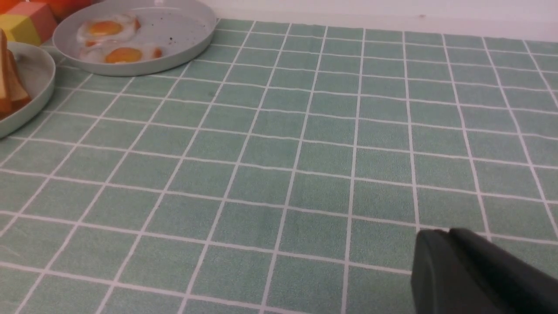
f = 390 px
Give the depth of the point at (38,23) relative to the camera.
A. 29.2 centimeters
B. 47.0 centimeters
B. 47.0 centimeters
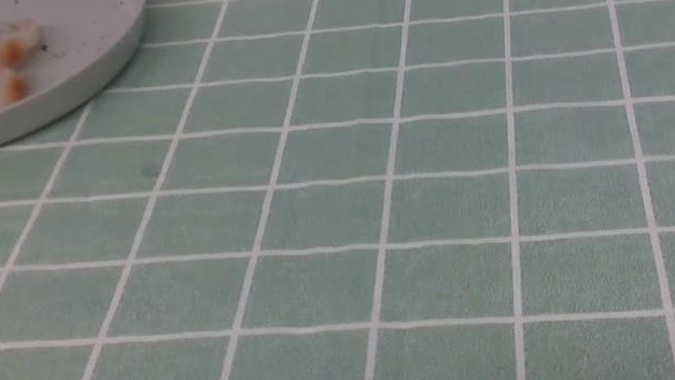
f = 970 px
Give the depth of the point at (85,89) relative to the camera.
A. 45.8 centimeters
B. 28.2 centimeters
A. 45.8 centimeters
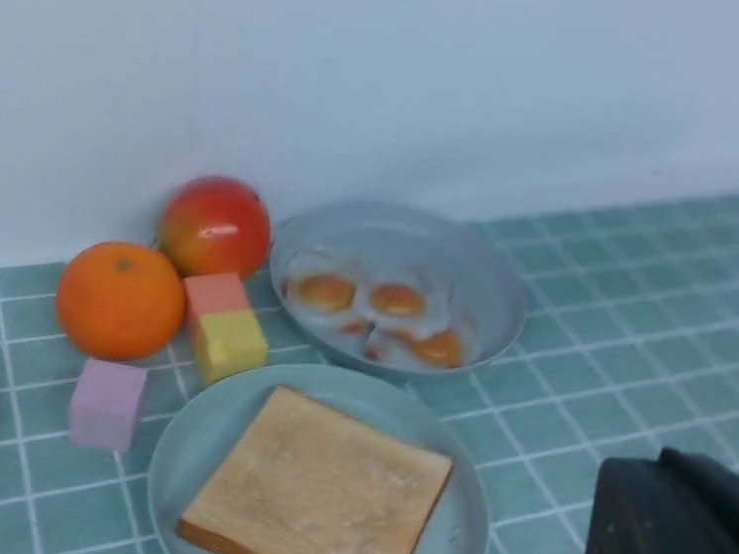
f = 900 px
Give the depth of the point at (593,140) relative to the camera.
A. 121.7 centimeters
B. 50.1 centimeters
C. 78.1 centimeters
C. 78.1 centimeters
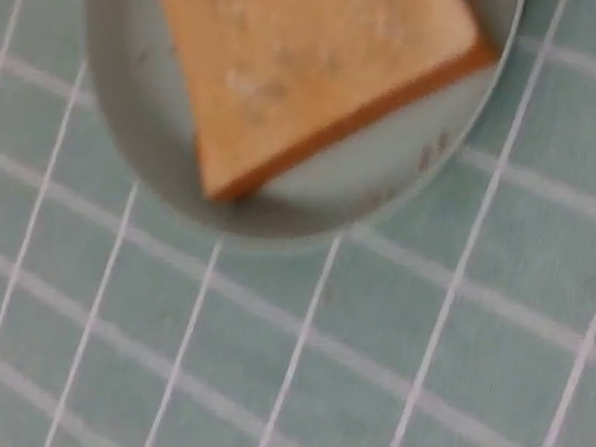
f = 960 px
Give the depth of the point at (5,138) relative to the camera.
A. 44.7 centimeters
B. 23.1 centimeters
A. 44.7 centimeters
